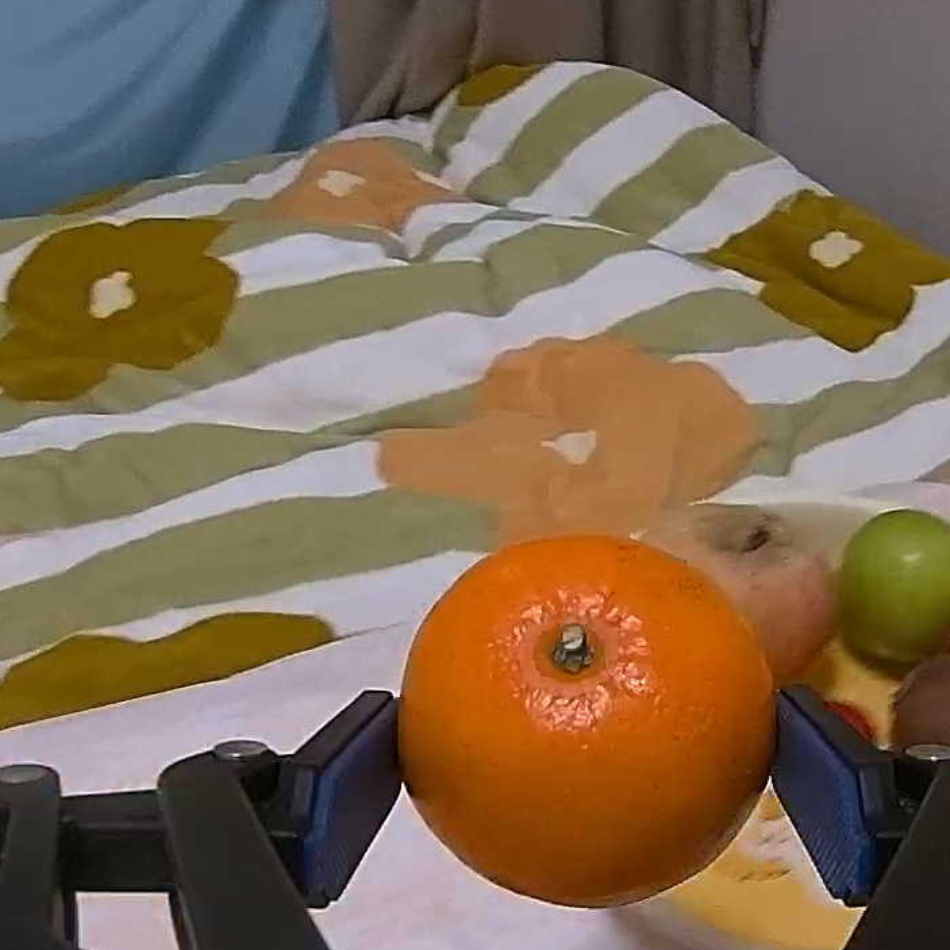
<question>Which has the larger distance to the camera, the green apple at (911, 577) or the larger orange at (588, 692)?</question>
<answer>My answer is the green apple.</answer>
